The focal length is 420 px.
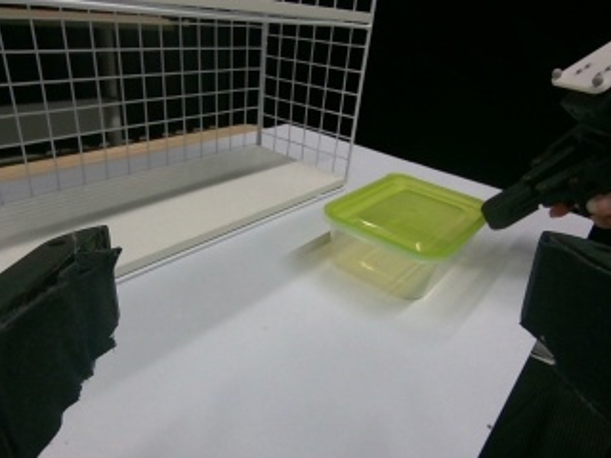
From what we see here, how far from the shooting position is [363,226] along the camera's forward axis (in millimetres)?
340

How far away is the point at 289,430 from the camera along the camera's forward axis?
220mm

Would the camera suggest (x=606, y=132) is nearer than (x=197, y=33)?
Yes

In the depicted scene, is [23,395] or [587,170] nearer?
[23,395]

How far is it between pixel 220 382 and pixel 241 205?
0.700ft

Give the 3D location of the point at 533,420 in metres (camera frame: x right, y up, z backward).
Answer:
(0.133, -0.112, -0.249)

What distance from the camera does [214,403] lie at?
228mm

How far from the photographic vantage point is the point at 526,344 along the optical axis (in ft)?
1.008

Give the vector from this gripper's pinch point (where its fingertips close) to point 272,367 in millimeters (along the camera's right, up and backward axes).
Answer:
(-24, -78, -143)

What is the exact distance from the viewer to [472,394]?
25.9cm

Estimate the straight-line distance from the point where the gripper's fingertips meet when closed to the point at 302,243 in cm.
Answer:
28.4

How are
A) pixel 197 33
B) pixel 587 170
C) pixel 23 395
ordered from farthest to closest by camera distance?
1. pixel 197 33
2. pixel 587 170
3. pixel 23 395

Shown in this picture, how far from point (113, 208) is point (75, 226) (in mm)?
43

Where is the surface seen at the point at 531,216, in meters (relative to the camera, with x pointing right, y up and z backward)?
(0.273, 0.015, -0.517)

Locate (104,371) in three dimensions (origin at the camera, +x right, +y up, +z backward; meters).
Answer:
(-0.119, -0.084, -0.236)

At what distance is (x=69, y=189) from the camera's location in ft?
1.327

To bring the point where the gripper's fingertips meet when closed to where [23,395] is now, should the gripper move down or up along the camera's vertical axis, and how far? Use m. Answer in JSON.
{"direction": "down", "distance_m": 0.018}

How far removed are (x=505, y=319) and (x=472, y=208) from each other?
109mm

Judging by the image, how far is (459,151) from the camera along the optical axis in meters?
0.773

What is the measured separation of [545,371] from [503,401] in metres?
0.051

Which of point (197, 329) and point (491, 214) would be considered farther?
point (491, 214)

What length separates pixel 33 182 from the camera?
43.4 cm

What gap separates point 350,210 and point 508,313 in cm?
15.1

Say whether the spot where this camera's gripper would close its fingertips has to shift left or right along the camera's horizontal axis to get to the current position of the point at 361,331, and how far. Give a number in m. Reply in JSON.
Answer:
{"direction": "right", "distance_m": 0.037}

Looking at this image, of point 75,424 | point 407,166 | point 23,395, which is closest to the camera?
point 23,395

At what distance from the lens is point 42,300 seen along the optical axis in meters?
0.064

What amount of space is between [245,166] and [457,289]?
0.287m
